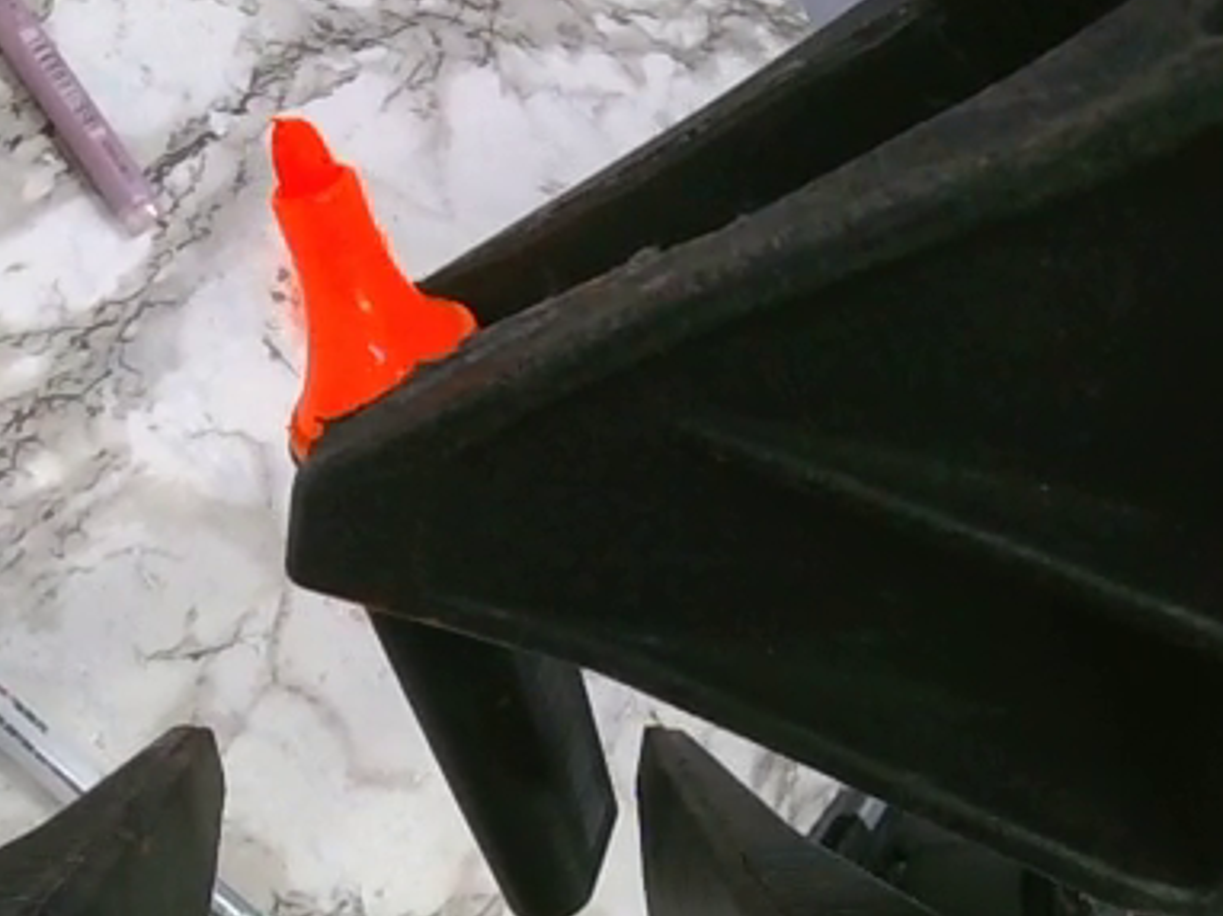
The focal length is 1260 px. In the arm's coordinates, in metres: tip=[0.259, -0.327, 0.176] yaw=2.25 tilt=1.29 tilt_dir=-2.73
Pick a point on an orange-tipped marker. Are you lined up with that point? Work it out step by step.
Orange-tipped marker: at (372, 328)
Spot straight below the gripper: (430, 757)
Gap right in the image ≈ -0.036 m
Gap up in the image ≈ 0.029 m
Image right, in the arm's axes = (cos(yaw), sin(yaw)) = (cos(2.25), sin(2.25)) = (-0.628, 0.778)
Image up, in the arm's axes = (-sin(yaw), cos(yaw)) = (-0.778, -0.628)
Move = gap right × image right + gap up × image up = -0.036 × (-0.628, 0.778) + 0.029 × (-0.778, -0.628) = (0.000, -0.046) m
New position = tip + move = (0.259, -0.327) + (0.000, -0.046) = (0.259, -0.373) m
Distance to move = √(0.000² + (-0.046)²) = 0.046 m
Lined up (within 0.02 m)? 0.046 ≥ 0.02, so no
